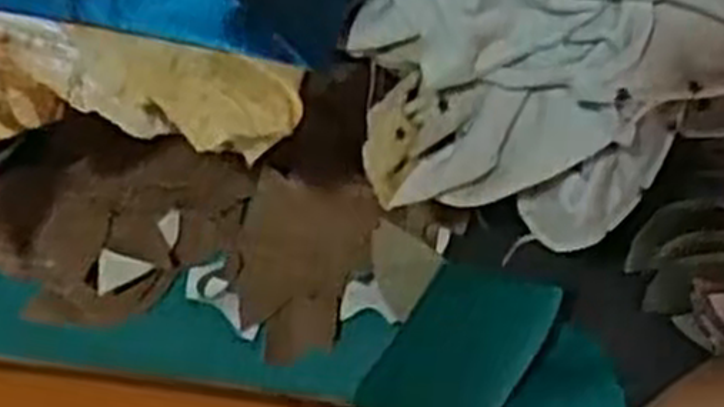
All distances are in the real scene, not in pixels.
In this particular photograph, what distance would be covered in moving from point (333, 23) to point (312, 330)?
22.3 cm

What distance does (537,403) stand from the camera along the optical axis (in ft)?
2.13

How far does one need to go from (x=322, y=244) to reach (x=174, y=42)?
26.8cm

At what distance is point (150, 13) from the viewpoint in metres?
0.48

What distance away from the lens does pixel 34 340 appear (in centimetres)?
73.0

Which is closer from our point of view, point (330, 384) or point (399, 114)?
point (399, 114)

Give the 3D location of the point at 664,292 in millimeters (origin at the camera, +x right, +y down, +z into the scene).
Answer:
(200, 59, 698)

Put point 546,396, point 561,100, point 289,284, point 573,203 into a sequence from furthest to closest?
point 289,284 > point 546,396 > point 573,203 > point 561,100

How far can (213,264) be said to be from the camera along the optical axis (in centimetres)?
74.0

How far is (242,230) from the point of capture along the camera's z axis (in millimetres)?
749

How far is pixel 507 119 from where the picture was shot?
49.2 cm

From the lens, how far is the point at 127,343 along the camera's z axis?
719 millimetres

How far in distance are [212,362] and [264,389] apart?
3.8 cm

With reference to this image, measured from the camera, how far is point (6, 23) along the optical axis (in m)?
0.50

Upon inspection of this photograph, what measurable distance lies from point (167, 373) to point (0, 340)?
0.11 metres

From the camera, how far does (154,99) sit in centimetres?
49.5

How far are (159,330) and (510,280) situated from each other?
0.23m

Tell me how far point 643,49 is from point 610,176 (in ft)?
0.30

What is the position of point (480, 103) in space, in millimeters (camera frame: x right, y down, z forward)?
(55, -46, 494)

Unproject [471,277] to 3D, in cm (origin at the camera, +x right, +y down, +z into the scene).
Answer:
(7.3, 4.9, 71.3)

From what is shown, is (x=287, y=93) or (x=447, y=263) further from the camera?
(x=447, y=263)

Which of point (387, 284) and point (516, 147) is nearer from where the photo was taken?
point (516, 147)

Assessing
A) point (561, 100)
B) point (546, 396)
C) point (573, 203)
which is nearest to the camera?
point (561, 100)
